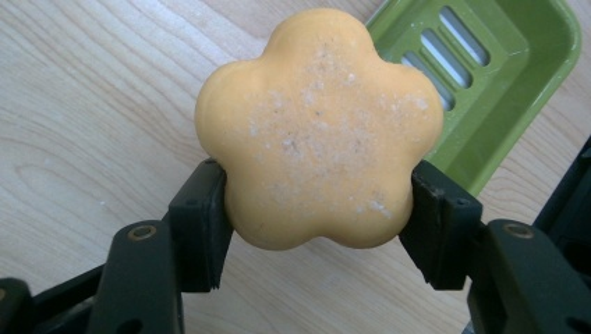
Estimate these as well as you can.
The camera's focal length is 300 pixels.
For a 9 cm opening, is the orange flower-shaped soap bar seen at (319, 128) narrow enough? Yep.
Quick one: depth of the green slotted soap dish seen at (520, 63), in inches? About 6.9 in.
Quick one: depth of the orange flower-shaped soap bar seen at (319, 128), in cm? About 7.0 cm.
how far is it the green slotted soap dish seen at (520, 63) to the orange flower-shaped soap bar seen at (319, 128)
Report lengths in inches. About 6.7 in.
